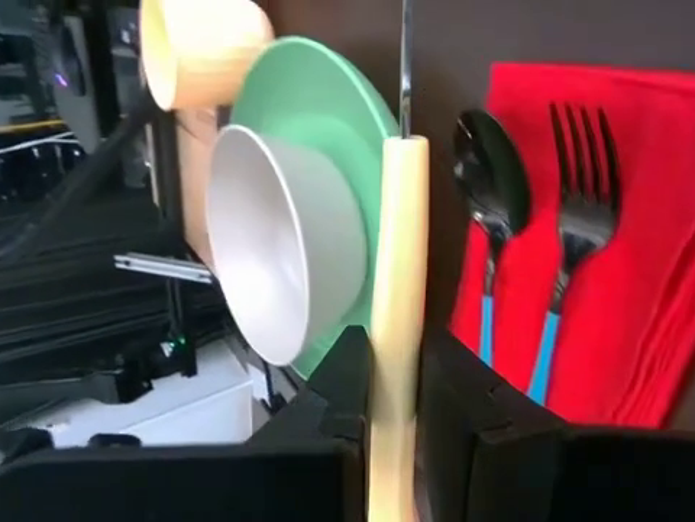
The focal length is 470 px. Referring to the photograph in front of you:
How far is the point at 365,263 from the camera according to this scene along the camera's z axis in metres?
0.323

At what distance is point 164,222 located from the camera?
0.762 m

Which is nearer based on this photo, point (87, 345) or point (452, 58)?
point (452, 58)

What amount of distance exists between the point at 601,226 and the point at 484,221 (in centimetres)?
5.9

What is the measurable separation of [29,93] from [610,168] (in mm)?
3554

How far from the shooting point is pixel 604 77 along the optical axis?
0.175 metres

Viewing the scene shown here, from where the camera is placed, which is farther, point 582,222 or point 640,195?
point 582,222

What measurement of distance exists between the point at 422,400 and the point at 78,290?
3036mm

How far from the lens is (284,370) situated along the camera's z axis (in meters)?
0.508

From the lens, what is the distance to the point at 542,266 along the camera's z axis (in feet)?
0.736

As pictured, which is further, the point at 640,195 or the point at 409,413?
the point at 640,195

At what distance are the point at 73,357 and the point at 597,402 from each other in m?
3.159

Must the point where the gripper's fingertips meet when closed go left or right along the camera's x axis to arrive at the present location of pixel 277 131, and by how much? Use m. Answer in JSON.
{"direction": "left", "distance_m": 0.068}

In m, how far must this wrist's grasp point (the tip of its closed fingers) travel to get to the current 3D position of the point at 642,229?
0.122

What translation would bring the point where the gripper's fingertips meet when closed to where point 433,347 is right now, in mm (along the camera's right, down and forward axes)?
(7, -2, -20)

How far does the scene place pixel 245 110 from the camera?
386 millimetres

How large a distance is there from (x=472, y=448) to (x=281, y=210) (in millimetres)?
344

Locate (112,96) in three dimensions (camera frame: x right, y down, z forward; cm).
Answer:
(-46.3, -32.3, 91.0)

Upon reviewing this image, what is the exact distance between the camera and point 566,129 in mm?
192

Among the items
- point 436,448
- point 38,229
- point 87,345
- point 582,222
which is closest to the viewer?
point 436,448

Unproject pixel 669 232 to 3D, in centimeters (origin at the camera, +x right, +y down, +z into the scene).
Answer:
(11.2, -1.0, 16.3)

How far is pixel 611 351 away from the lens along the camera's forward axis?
197mm

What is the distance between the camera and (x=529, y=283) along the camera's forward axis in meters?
0.232

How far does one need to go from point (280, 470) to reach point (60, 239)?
77.7cm

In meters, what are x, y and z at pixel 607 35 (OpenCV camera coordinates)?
(0.100, -0.087, 0.181)

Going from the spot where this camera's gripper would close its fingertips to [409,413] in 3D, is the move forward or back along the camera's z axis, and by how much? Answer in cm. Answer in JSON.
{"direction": "back", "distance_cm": 2.0}

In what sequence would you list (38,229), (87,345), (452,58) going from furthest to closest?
(87,345) → (38,229) → (452,58)
